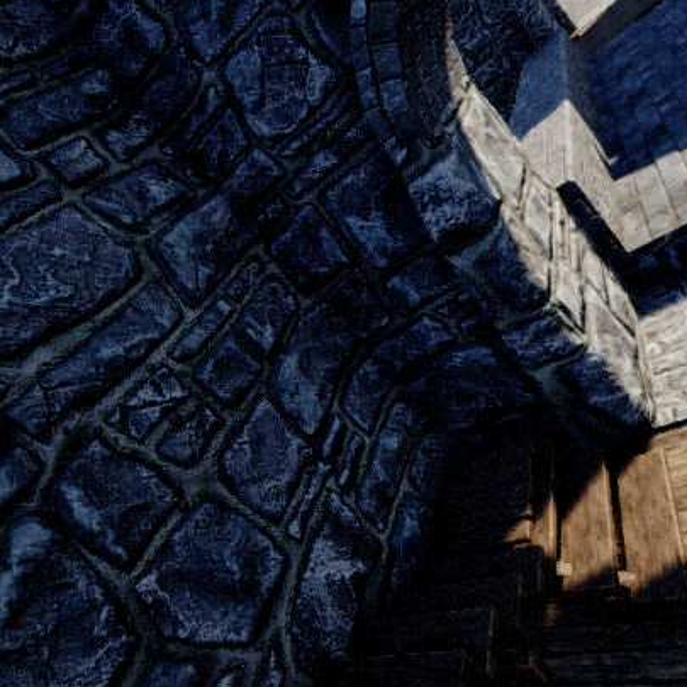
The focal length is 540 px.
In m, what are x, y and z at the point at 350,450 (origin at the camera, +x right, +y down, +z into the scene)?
(0.03, 0.82, 4.22)

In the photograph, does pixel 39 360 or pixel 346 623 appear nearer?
pixel 39 360

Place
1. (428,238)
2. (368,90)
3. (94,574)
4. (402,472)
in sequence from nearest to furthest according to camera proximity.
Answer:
(94,574) → (368,90) → (428,238) → (402,472)

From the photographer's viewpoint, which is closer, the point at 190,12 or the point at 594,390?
the point at 190,12

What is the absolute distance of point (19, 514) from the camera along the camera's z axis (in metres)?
2.39

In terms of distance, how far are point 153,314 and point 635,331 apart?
4.40 metres

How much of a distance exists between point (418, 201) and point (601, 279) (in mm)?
2458

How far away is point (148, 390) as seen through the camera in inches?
124

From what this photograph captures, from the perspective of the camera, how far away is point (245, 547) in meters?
3.19

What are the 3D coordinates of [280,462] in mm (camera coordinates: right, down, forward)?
(-440, 805, 3666)

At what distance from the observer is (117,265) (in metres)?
3.38

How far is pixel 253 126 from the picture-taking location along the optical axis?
4021 mm

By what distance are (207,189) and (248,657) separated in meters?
3.24

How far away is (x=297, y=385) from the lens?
4.11 meters

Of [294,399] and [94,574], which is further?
[294,399]

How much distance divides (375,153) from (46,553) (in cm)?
319

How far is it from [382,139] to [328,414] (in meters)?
2.04

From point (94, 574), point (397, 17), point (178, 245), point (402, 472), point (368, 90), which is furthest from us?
point (402, 472)

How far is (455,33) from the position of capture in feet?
45.0

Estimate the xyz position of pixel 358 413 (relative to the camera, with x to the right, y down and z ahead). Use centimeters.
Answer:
(11, 57, 449)

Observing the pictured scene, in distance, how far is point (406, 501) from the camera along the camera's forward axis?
4.44 meters

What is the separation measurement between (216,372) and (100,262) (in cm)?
102

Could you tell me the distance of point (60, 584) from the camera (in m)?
2.40
